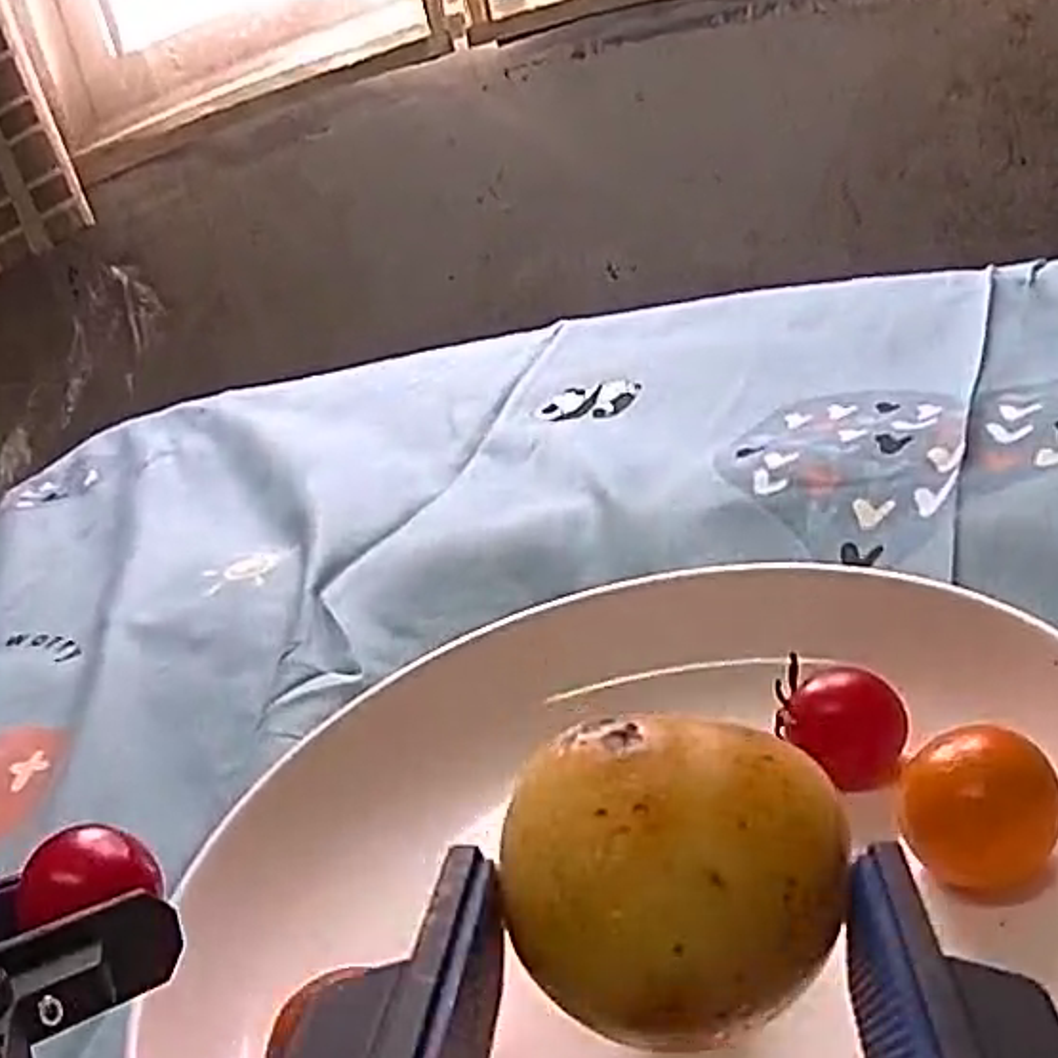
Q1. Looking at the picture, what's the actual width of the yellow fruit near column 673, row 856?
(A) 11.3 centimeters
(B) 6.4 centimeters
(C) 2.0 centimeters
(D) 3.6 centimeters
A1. D

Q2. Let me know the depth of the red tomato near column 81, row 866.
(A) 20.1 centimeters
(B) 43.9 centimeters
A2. A

